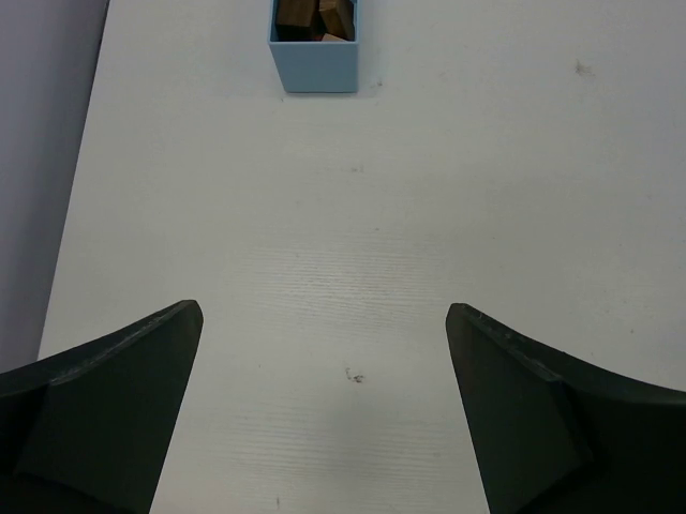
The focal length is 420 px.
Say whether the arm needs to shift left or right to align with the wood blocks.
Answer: Left.
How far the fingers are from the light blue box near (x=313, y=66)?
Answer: 29 centimeters.
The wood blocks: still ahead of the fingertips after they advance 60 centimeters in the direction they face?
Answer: No.
